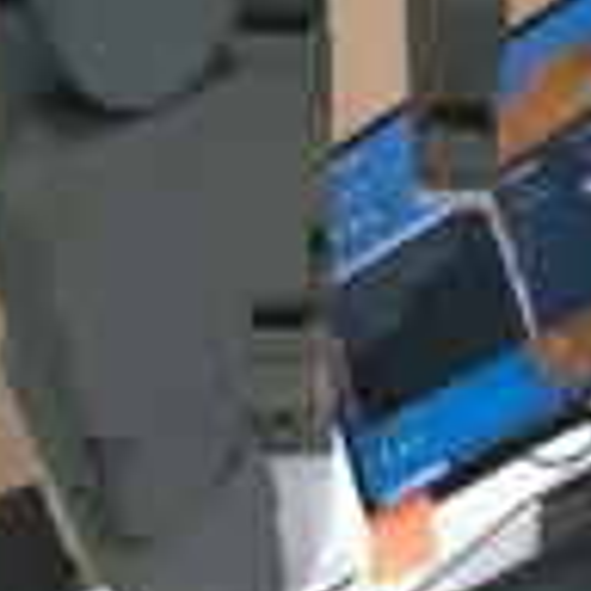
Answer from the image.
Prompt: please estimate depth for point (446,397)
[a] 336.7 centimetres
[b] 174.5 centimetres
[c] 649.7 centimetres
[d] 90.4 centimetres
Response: d

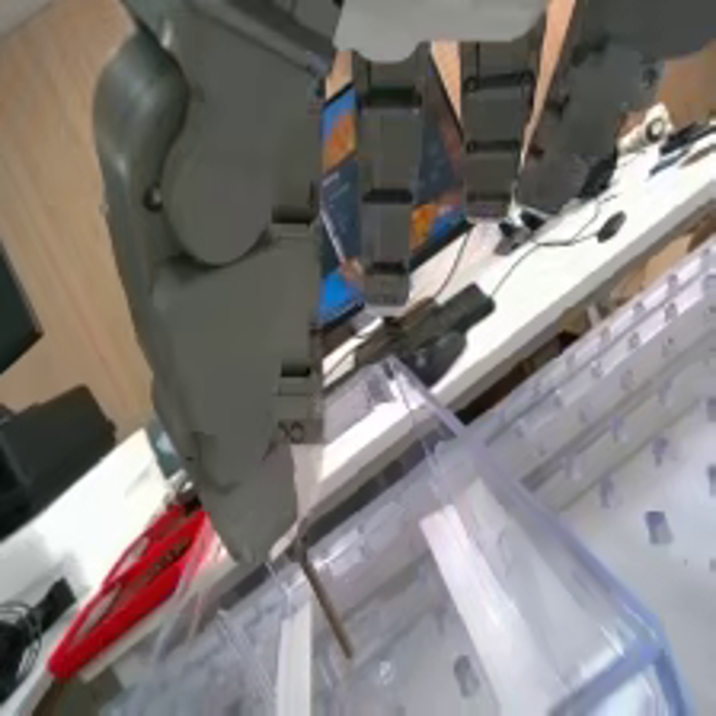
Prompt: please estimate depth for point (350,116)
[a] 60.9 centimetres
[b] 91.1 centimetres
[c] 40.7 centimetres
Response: b

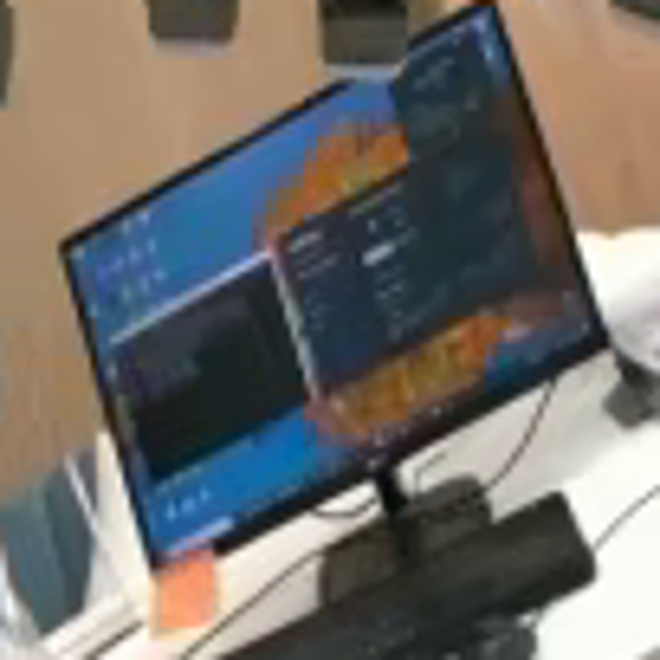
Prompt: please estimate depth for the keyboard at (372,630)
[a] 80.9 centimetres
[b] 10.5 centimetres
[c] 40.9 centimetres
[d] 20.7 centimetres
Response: a

